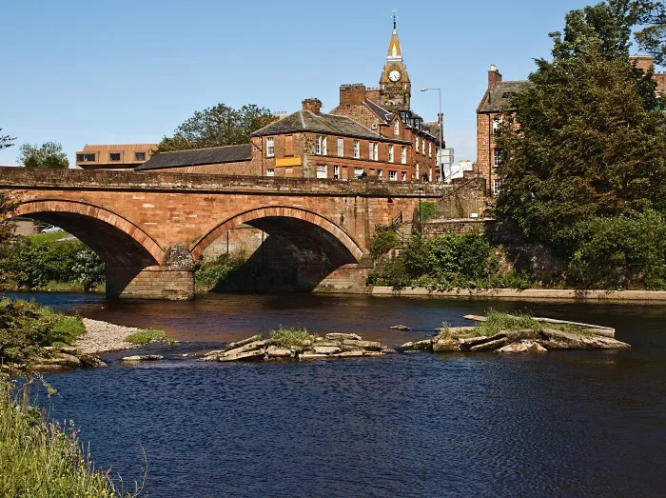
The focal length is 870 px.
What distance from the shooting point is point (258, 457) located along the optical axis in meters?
19.5

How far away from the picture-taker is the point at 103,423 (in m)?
22.0

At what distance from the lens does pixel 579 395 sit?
2536 cm

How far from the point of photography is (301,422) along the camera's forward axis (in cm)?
2242

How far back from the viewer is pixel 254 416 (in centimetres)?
2297

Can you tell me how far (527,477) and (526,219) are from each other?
130 feet

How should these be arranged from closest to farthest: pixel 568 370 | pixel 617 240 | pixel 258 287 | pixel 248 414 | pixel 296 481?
pixel 296 481, pixel 248 414, pixel 568 370, pixel 617 240, pixel 258 287

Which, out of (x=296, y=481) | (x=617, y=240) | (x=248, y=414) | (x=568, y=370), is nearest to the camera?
(x=296, y=481)

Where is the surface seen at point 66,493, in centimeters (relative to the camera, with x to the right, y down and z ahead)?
(-409, 374, 1337)

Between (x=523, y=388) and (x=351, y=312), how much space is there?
22727 millimetres

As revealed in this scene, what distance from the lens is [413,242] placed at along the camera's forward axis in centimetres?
6206

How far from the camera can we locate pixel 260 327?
4116cm

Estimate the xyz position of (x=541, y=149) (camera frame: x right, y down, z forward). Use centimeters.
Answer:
(1296, -620, 5416)

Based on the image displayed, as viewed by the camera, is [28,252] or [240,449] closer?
[240,449]

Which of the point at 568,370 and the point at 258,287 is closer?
the point at 568,370

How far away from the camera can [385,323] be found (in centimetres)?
4253

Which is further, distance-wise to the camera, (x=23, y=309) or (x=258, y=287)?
(x=258, y=287)

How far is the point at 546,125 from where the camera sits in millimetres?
56219

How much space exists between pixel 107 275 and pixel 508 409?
41193mm

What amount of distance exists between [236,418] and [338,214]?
42.2 meters

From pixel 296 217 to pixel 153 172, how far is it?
35.4 ft

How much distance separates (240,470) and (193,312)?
30636 millimetres

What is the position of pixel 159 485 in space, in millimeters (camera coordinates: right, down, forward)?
(-3468, 4713, 17438)
